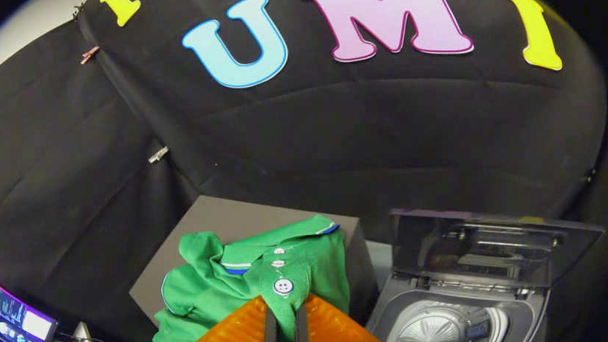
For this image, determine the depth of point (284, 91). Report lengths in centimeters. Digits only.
69.3
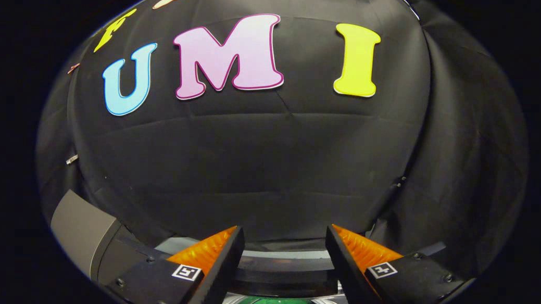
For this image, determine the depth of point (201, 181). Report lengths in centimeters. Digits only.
63.0
